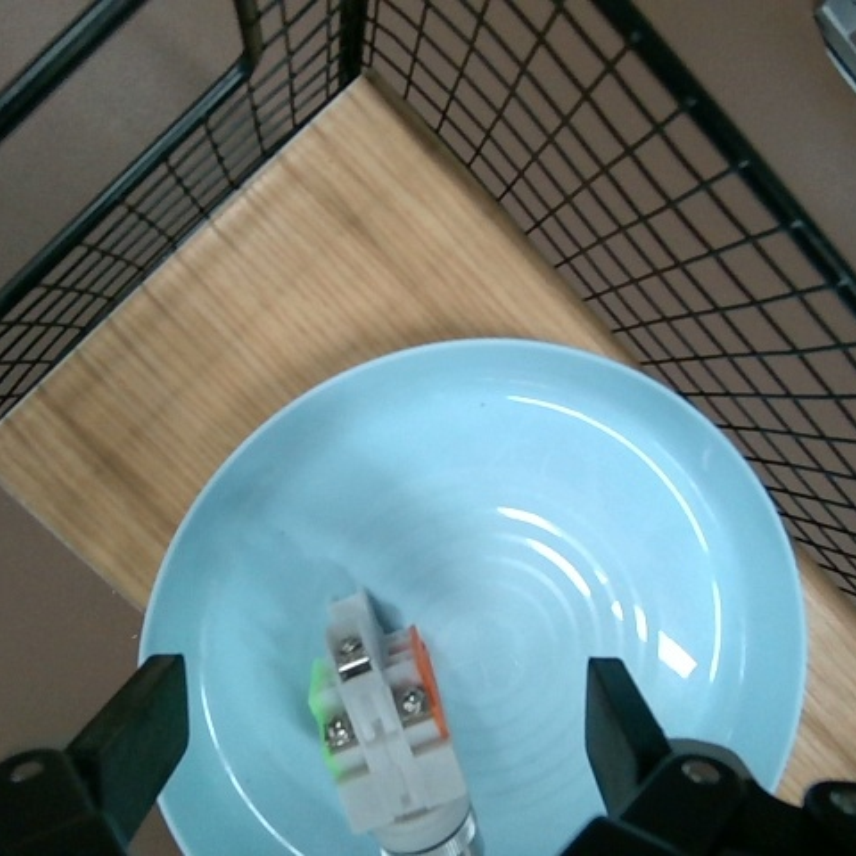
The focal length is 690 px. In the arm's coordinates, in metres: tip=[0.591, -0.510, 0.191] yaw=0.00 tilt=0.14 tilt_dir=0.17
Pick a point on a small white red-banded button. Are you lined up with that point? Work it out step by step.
Small white red-banded button: pixel (386, 732)
Where the gripper would land: (383, 681)
Gap right in the image ≈ 0.000 m
Gap up in the image ≈ -0.011 m
Image right, in the arm's axes = (cos(yaw), sin(yaw)) = (cos(0.00), sin(0.00)) = (1.000, 0.000)
Image up, in the arm's axes = (-sin(yaw), cos(yaw)) = (0.000, 1.000)
Move = gap right * image right + gap up * image up = 0.000 * (1.000, 0.000) + (-0.011) * (0.000, 1.000) = (0.000, -0.011) m
New position = tip + move = (0.591, -0.510) + (0.000, -0.011) = (0.591, -0.521) m
Length of the move = sqrt(0.000^2 + (-0.011)^2) = 0.011 m
Lined up (within 0.02 m)? 0.011 < 0.02, so yes
